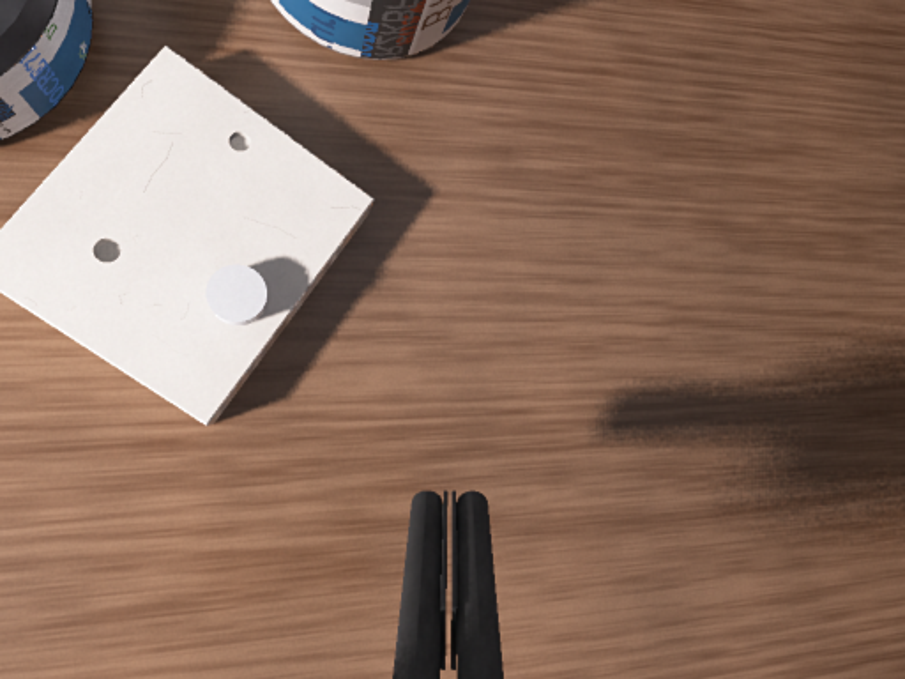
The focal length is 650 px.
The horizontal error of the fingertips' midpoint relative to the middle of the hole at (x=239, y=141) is 11.6 centimetres.
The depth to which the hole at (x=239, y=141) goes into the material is 0.3 centimetres.
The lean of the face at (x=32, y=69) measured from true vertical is 0 degrees.
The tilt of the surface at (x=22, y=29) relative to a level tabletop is 44 degrees.
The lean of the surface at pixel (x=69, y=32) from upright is 0 degrees.
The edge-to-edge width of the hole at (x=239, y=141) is 0.6 centimetres.
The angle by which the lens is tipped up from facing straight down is 15 degrees.
